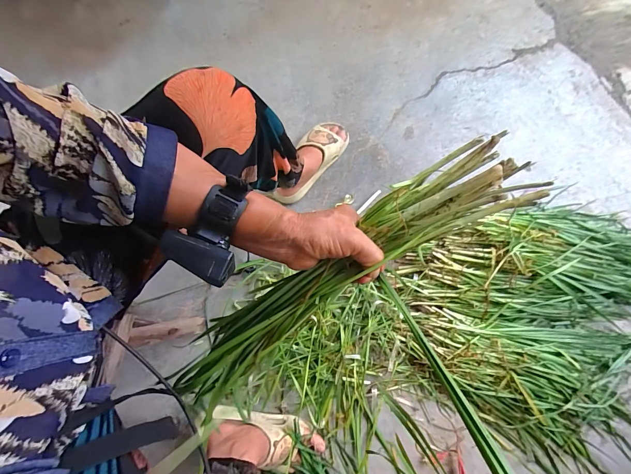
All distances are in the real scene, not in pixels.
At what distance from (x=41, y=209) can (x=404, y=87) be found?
33.28 inches

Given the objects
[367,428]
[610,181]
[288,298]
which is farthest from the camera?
[610,181]

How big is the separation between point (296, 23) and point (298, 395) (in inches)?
39.65

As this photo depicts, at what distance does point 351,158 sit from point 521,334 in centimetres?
56.9

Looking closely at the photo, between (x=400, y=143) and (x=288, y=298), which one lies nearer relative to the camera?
(x=288, y=298)

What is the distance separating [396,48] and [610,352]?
921 mm

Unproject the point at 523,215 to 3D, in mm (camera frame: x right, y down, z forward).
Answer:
(512, -53, 748)

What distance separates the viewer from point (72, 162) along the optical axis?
0.836 ft

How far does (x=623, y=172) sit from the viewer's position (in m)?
0.790

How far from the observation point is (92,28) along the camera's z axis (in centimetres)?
90.2

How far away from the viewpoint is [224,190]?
285mm

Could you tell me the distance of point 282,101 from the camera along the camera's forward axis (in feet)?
2.770

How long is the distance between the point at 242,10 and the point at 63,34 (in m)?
0.536

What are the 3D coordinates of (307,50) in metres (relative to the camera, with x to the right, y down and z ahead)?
(-0.023, -0.535, 0.877)

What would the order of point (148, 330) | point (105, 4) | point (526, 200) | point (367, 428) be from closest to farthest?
point (526, 200) < point (148, 330) < point (367, 428) < point (105, 4)

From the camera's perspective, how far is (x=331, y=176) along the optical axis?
793mm

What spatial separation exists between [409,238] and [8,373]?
333mm

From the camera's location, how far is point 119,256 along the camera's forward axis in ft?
1.210

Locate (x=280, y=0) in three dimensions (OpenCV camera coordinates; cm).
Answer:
(-11.2, -75.8, 97.5)

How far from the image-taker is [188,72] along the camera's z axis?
0.313 m

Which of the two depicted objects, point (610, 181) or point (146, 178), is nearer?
point (146, 178)

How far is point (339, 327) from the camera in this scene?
0.678 meters

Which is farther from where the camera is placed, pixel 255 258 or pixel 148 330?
pixel 255 258
